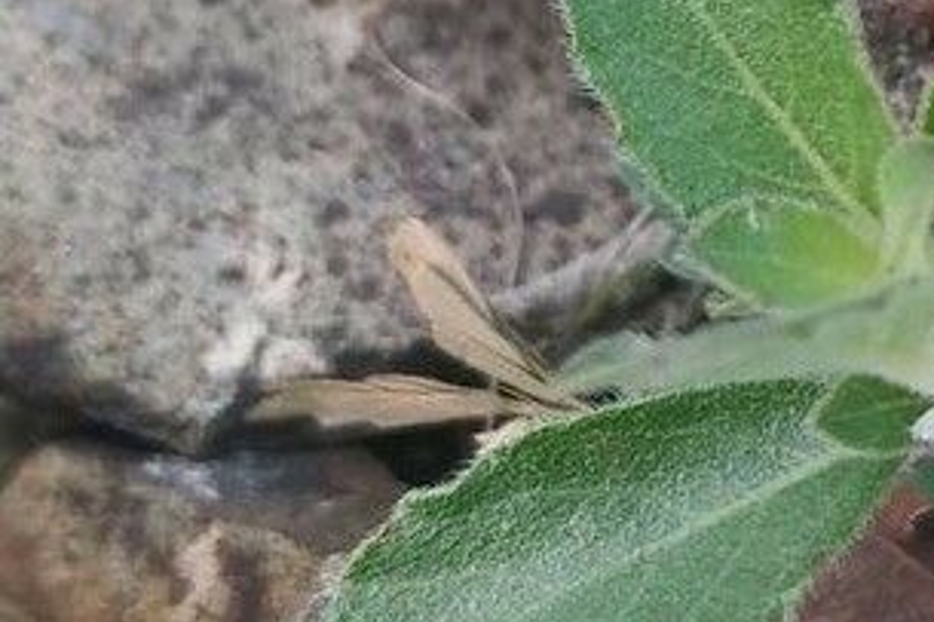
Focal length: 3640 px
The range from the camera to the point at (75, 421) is 27.8 cm.
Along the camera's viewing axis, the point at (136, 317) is 27.3 cm out.
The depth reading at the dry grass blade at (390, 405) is 26.1 cm.
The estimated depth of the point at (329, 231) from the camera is 28.2 cm.
